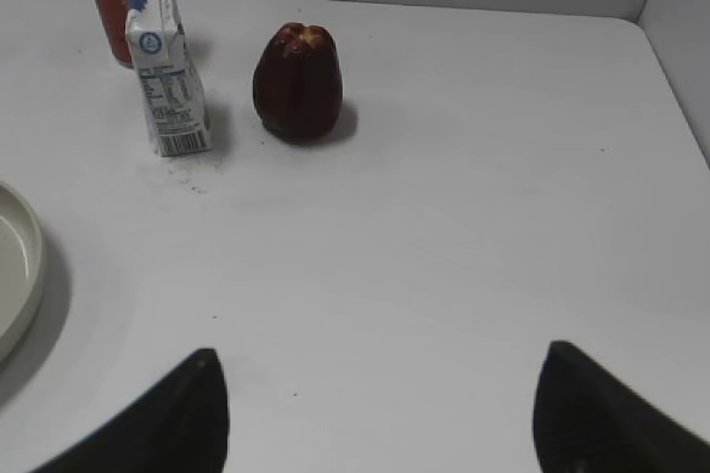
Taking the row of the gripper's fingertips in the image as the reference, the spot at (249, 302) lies above it.
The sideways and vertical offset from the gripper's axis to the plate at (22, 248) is 22.5 cm to the left and 7.2 cm down.
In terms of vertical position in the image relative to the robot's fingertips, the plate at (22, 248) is further up.
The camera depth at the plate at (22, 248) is 38.0 cm.
